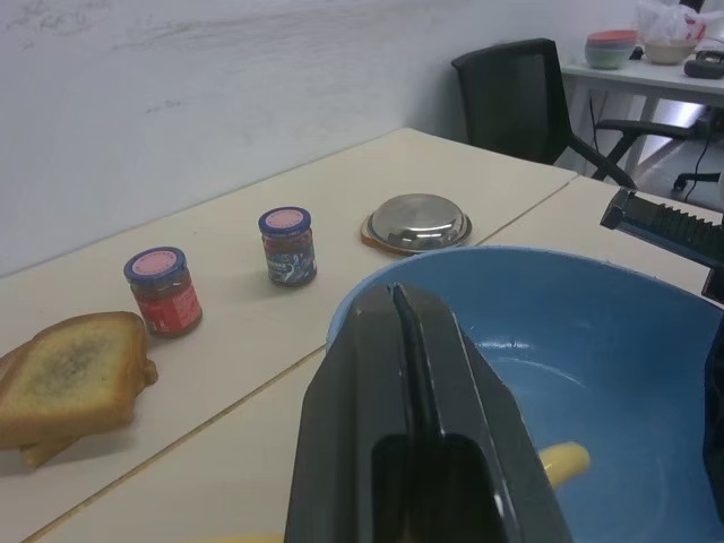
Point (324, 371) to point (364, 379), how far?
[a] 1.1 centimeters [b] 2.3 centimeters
[a] 1.1 centimeters
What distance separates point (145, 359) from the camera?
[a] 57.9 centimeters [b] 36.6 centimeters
[b] 36.6 centimeters
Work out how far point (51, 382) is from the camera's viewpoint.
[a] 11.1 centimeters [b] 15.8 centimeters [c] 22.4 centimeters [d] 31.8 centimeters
[d] 31.8 centimeters
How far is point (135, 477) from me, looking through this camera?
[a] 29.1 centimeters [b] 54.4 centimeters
[a] 29.1 centimeters
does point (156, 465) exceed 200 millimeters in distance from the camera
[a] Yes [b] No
[a] Yes
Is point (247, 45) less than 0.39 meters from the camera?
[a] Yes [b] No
[b] No
